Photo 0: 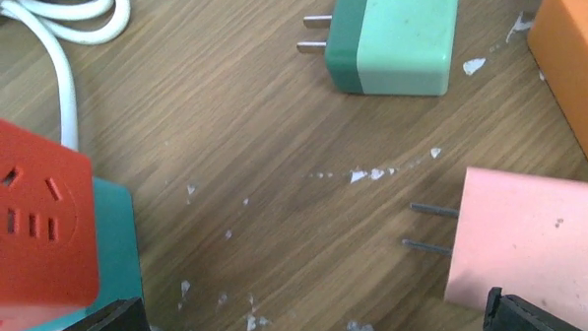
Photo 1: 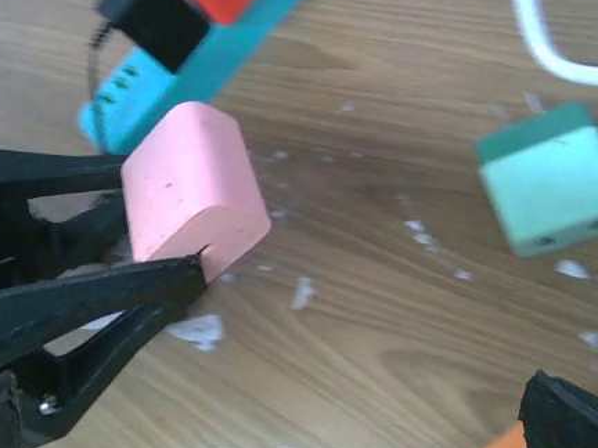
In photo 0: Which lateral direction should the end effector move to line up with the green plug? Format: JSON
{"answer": "right"}
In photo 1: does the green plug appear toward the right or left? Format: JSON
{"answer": "right"}
